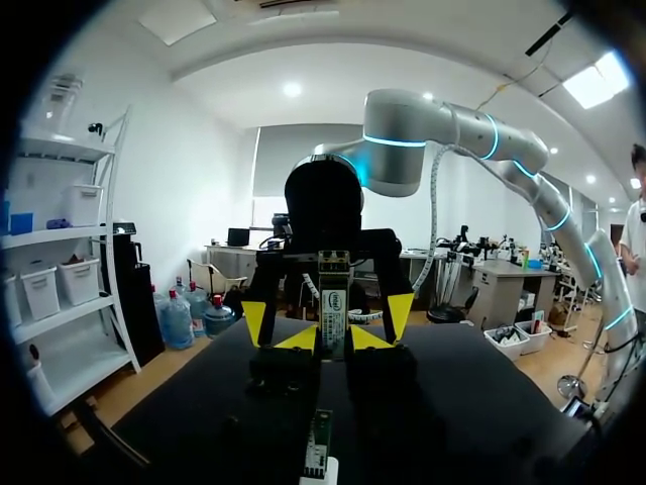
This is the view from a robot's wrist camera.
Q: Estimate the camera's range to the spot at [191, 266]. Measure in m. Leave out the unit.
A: 1.80
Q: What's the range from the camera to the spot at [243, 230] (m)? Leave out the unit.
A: 2.57
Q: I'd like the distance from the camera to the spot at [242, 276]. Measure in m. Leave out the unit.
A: 3.13
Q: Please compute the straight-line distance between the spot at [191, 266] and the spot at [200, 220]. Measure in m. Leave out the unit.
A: 0.71
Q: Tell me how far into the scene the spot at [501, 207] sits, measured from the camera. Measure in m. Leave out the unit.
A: 2.47
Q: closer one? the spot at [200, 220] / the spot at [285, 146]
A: spot at [200, 220]
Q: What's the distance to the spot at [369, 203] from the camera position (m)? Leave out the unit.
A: 2.79
